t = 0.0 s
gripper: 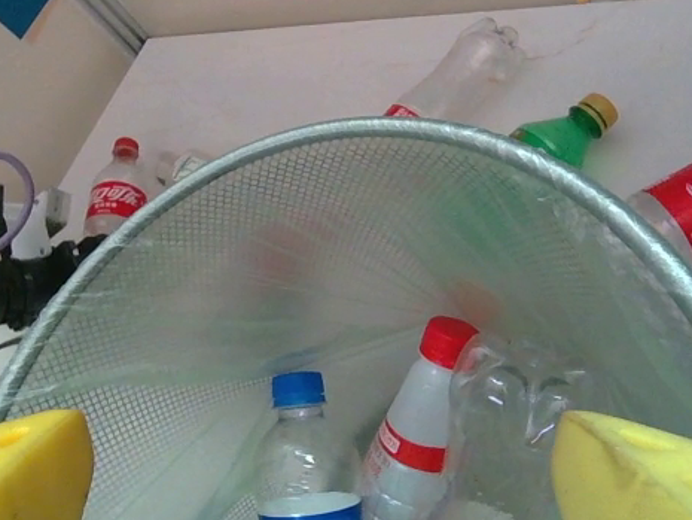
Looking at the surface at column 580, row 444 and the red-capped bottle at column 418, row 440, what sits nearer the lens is the surface at column 580, row 444.
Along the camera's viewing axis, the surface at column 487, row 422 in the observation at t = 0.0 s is 9.7 inches out.
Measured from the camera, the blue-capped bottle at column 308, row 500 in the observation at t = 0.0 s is 12.2 inches away.
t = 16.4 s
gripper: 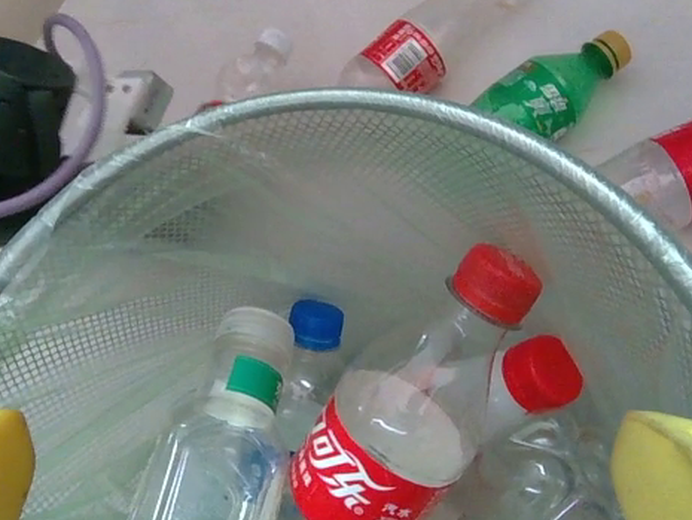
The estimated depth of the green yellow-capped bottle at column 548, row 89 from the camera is 16.2 inches.
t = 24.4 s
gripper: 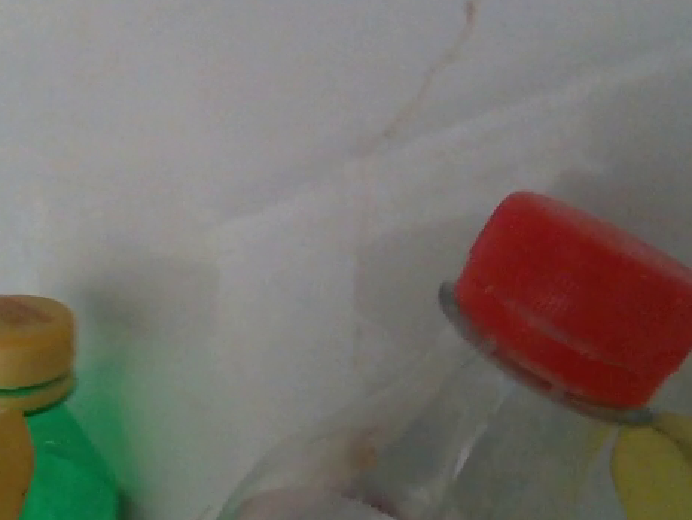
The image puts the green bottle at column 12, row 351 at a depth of 5.3 inches.
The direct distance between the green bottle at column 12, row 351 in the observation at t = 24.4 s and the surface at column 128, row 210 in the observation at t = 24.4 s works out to 1.8 inches.
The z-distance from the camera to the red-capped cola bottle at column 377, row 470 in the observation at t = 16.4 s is 8.8 inches.
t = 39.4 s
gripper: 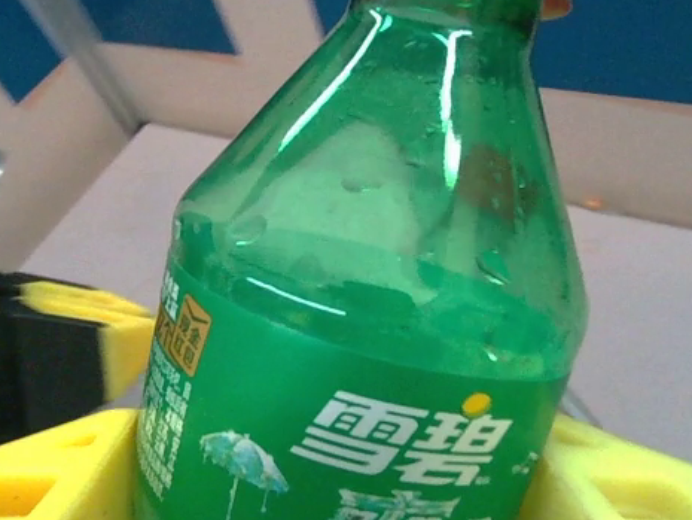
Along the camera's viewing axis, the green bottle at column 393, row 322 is 2.5 inches out.
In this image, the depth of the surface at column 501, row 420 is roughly 2.7 inches.
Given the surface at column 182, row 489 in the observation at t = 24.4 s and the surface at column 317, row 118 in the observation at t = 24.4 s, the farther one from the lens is the surface at column 182, row 489 in the observation at t = 24.4 s.
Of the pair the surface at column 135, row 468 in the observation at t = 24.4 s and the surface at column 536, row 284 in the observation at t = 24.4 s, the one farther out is the surface at column 135, row 468 in the observation at t = 24.4 s.
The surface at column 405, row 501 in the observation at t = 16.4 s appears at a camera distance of 8.9 inches.
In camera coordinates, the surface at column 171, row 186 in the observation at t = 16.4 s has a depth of 9.2 inches.
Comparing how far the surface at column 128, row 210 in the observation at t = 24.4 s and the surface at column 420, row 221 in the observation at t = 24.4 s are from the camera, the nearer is the surface at column 420, row 221 in the observation at t = 24.4 s.
